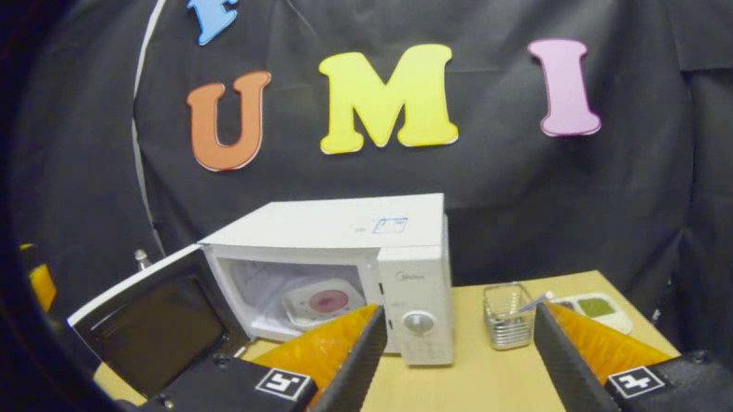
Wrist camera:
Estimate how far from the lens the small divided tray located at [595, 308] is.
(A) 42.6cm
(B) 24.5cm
A

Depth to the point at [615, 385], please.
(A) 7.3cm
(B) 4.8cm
B

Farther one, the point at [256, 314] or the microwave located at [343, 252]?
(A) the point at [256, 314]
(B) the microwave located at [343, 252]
A

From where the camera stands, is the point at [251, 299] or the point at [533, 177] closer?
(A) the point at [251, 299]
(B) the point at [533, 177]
A

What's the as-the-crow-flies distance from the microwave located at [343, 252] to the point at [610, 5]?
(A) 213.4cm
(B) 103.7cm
B

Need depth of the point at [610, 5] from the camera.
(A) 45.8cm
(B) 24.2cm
A

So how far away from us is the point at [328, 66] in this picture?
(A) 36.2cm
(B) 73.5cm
B

